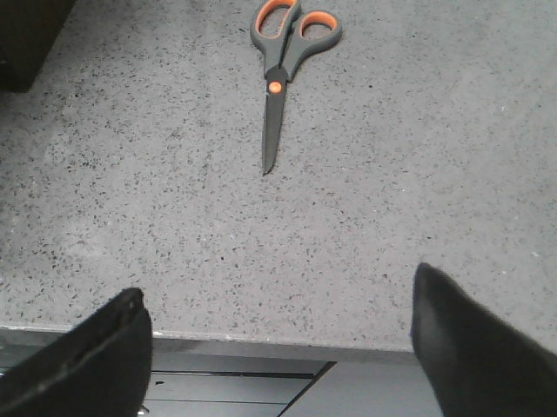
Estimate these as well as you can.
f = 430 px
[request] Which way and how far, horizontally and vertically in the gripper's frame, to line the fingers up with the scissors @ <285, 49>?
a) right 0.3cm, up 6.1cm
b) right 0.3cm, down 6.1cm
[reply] a) right 0.3cm, up 6.1cm
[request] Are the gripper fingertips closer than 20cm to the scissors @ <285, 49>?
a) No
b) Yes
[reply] a) No
